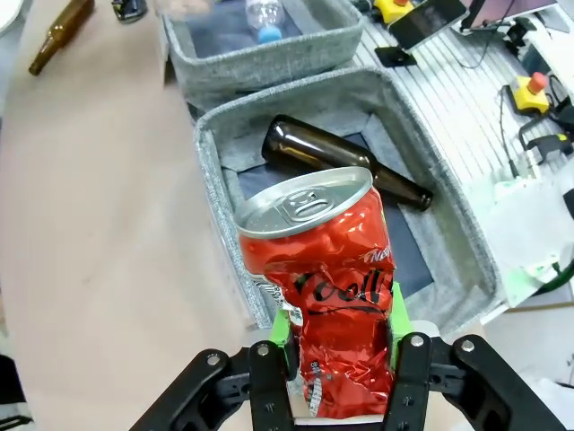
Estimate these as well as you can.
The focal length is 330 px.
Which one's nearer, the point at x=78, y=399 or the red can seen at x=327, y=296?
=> the red can seen at x=327, y=296
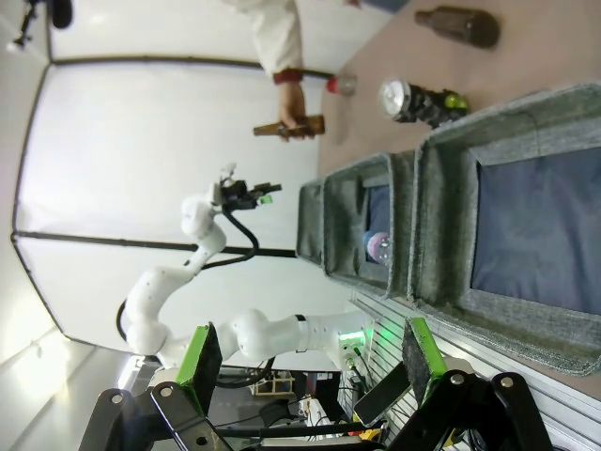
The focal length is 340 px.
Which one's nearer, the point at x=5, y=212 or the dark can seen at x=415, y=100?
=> the dark can seen at x=415, y=100
